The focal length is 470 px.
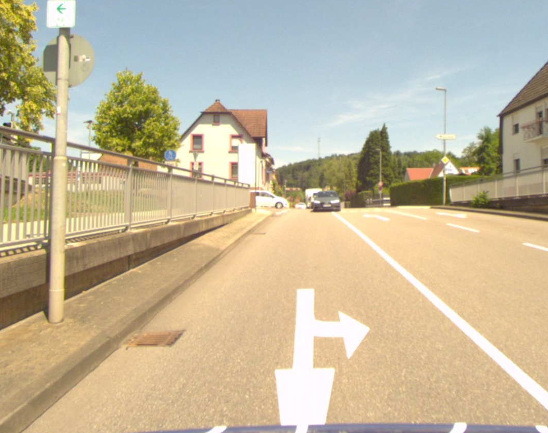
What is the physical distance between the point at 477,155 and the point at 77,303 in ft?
154

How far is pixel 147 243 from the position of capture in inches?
339

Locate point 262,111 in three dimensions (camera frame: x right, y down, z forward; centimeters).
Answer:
(-114, -1165, 5140)

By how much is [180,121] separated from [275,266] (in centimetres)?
2294

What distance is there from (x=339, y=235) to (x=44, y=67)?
11.2m

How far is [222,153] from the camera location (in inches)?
1865

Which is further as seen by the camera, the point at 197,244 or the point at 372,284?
the point at 197,244

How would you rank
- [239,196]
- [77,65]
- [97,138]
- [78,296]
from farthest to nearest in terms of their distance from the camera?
[97,138] > [239,196] > [78,296] > [77,65]

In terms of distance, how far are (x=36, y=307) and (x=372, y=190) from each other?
2912 inches

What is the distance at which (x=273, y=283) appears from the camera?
815cm

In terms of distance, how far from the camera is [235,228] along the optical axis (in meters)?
16.8

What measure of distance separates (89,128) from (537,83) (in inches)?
1172

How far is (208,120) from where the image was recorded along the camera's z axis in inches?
1868

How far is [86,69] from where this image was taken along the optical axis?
4981 millimetres

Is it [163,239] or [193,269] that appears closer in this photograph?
[193,269]

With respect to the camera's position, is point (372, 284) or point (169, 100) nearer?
point (372, 284)

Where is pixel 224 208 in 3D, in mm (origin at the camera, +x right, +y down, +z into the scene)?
(-1778, -346, 17476)

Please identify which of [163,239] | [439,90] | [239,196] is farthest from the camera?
[439,90]

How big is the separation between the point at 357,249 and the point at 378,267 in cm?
254

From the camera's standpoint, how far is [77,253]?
6481 mm

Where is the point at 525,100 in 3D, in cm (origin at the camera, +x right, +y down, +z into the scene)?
(1738, -797, 3080)

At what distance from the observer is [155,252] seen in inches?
356

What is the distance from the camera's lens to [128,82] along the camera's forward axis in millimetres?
29600
